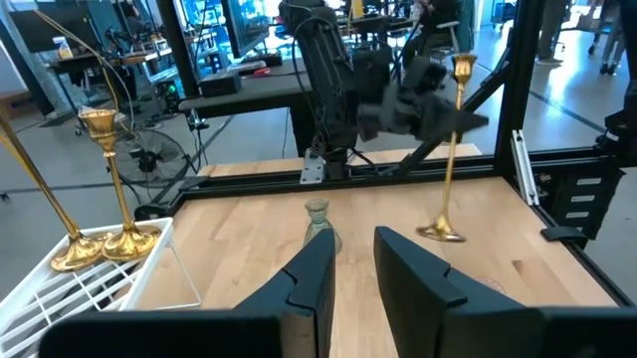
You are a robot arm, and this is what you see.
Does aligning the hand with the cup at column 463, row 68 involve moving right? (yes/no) yes
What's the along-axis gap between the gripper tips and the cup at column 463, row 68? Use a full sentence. The forward distance from the fingertips along the gripper's pointing direction to the cup at column 463, row 68 is 366 millimeters.
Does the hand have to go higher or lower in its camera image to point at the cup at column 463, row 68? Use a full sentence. Judging by the wrist camera, the tool tip reaches alignment with the cup at column 463, row 68 by moving up.
